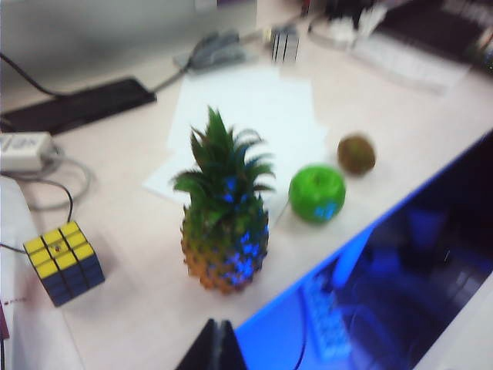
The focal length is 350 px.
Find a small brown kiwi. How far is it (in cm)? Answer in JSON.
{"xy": [355, 150], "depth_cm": 55.8}
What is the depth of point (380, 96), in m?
0.758
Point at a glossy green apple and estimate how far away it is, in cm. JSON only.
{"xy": [317, 188], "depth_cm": 46.7}
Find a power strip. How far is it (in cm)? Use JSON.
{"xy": [23, 149], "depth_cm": 50.7}
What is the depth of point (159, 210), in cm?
50.4
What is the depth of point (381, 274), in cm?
121.9
